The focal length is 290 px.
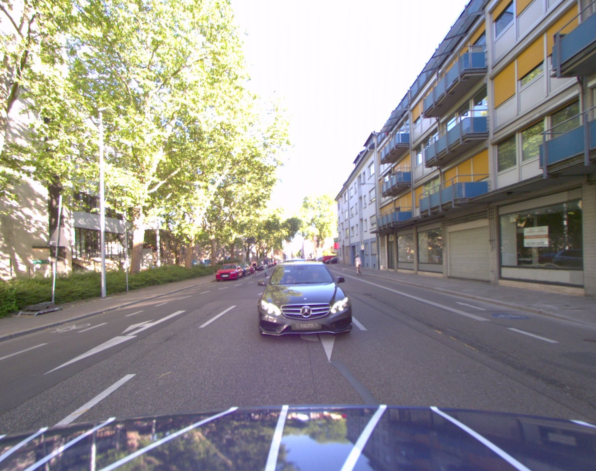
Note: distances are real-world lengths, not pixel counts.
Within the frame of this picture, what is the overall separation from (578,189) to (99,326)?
48.7 ft

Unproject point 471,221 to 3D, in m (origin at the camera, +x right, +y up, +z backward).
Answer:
(8.20, 0.59, -14.22)

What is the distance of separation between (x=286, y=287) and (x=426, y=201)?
453 inches

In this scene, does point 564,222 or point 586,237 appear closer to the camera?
point 586,237

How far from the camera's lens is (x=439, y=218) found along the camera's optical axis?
17420mm

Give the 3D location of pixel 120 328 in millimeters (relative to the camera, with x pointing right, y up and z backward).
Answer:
(-4944, -2567, -7586)

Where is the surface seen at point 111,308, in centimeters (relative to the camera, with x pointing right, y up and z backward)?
(-737, -289, -1088)

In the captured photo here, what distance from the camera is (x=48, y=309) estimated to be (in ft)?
29.8

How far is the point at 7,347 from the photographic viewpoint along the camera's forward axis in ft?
20.3

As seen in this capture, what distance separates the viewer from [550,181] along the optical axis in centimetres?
851

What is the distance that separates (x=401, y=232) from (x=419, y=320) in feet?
56.0

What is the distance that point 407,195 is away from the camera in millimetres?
22308

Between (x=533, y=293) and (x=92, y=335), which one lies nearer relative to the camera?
(x=92, y=335)

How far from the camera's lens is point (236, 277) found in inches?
912

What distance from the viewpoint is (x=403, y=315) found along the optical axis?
8.26 metres

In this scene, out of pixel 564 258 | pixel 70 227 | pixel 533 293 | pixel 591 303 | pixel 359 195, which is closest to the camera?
pixel 591 303

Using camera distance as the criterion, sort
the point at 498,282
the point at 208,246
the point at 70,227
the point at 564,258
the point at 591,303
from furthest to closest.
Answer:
the point at 208,246 → the point at 70,227 → the point at 564,258 → the point at 498,282 → the point at 591,303

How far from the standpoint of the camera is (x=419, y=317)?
7.90 meters

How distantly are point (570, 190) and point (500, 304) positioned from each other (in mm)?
4081

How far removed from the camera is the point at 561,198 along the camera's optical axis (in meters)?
9.83

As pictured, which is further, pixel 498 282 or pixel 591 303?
pixel 498 282

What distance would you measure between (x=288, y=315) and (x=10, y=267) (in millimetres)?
18044

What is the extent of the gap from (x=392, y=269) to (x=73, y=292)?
22.6 metres
